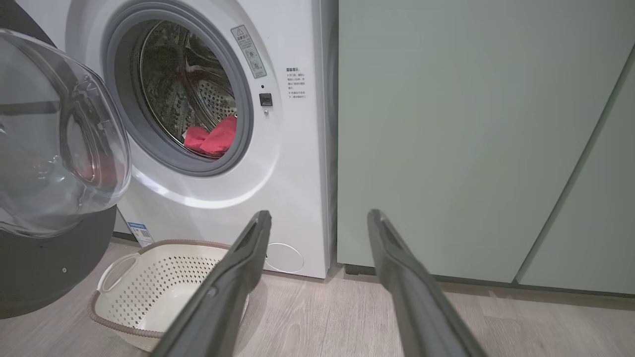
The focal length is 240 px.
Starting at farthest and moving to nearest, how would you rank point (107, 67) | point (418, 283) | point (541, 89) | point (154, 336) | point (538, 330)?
1. point (538, 330)
2. point (107, 67)
3. point (154, 336)
4. point (541, 89)
5. point (418, 283)

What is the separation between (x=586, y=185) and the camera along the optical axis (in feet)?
1.400

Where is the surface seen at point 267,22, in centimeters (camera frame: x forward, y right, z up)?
(37.9, -8.0, 28.1)

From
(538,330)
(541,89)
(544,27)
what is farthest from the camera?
(538,330)

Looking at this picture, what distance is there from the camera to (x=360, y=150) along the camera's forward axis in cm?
47.7

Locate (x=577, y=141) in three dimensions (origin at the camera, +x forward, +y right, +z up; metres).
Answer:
(0.393, 0.443, 0.100)

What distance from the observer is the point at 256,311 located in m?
0.646

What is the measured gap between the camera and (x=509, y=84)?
0.371 m

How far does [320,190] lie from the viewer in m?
0.528

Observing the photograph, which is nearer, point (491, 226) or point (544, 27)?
point (544, 27)

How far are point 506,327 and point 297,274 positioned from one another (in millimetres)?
546

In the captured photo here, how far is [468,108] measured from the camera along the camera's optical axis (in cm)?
40.2

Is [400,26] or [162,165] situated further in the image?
[162,165]

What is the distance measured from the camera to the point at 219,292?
7.0 cm

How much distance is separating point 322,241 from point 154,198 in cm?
47.4

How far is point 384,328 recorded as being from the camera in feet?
1.950

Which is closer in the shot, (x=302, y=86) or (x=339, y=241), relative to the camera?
(x=302, y=86)

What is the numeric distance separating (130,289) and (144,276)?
0.046 meters

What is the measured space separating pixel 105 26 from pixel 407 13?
1.842 ft

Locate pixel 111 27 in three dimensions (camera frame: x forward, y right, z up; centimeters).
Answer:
(44.9, -40.3, 33.8)

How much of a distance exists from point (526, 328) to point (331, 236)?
0.529 m

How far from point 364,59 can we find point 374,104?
0.074 metres

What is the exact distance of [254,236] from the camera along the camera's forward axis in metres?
0.093
